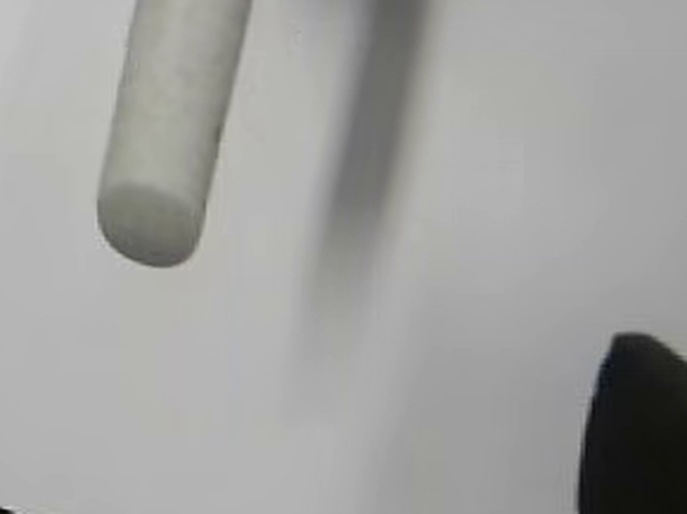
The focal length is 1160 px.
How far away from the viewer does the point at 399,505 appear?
35.5 cm

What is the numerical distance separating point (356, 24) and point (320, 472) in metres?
0.133

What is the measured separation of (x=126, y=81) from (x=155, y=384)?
0.569ft

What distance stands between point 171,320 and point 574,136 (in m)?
0.130

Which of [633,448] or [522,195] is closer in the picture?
[633,448]

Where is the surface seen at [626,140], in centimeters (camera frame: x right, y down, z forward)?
(8.1, -3.4, 33.7)

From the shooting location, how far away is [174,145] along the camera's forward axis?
18.9 centimetres

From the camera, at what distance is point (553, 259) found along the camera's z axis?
0.343m

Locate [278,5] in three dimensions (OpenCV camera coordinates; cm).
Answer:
(-1.9, -7.3, 33.2)

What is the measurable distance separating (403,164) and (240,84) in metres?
0.053

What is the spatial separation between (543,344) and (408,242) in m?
0.050

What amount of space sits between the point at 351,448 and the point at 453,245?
0.224ft

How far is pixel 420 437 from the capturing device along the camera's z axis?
0.351 m

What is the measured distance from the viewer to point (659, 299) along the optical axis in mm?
344

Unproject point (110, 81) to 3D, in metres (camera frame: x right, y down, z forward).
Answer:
(-0.068, -0.051, 0.334)

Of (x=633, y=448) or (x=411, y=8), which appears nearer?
(x=633, y=448)

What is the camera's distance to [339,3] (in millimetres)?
331

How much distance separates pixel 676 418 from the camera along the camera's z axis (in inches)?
3.90

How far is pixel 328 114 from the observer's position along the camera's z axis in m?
0.336

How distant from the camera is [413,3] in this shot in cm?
33.1
